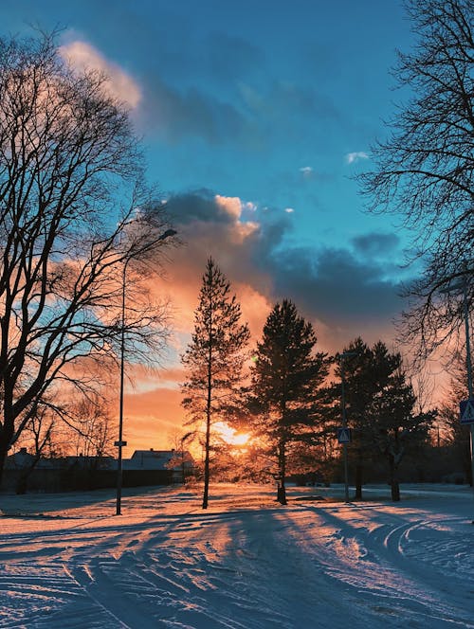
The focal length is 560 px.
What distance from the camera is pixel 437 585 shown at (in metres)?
7.70

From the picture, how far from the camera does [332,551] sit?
11234 millimetres

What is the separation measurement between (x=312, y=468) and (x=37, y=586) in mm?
29848

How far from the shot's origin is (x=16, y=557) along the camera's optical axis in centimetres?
995

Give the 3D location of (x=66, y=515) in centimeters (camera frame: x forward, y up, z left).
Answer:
(2592, -933, 788)

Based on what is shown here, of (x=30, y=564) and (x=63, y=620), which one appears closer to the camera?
(x=63, y=620)

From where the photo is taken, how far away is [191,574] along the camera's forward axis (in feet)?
27.8

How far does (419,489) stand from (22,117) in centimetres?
5444

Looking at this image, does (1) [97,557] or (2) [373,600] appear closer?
(2) [373,600]

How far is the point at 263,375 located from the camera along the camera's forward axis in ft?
119

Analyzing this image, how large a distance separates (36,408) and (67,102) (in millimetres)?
8899

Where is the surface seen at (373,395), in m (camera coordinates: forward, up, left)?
(40.25, -5.83, -9.85)

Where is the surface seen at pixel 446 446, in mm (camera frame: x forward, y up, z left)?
(75188, -17759, -28198)

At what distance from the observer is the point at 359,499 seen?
1679 inches

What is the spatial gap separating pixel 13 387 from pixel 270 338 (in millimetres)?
22347

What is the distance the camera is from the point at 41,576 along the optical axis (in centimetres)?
803

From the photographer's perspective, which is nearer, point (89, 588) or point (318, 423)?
point (89, 588)

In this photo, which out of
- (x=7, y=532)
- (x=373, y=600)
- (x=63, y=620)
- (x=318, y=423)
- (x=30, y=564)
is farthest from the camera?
(x=318, y=423)

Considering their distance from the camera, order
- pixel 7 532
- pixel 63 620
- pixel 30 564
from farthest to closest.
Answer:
pixel 7 532
pixel 30 564
pixel 63 620

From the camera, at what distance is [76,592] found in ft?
22.9

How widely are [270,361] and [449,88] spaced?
85.9 ft

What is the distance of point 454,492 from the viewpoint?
51406mm

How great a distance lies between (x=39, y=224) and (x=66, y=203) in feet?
3.40
